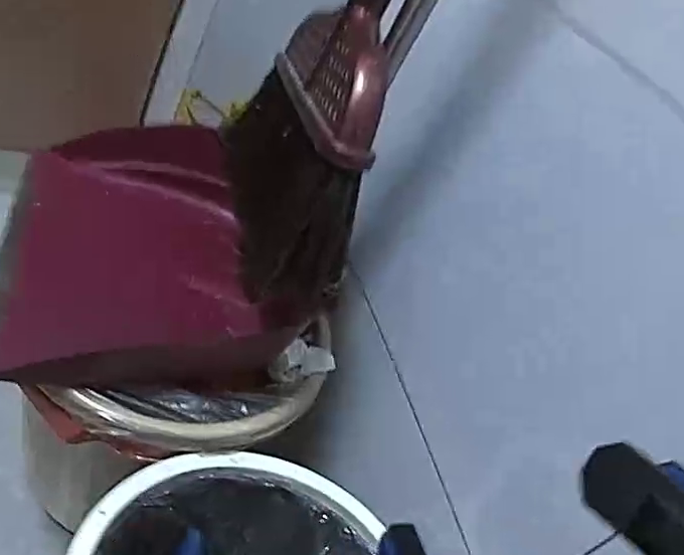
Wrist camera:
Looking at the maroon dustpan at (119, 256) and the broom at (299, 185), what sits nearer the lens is the broom.
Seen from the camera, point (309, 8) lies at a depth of 63.7 centimetres.
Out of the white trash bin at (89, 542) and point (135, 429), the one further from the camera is point (135, 429).
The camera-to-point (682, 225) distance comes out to 29.6 centimetres.
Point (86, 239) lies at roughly 45.0 centimetres from the camera.
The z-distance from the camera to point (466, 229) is 45.3 centimetres.
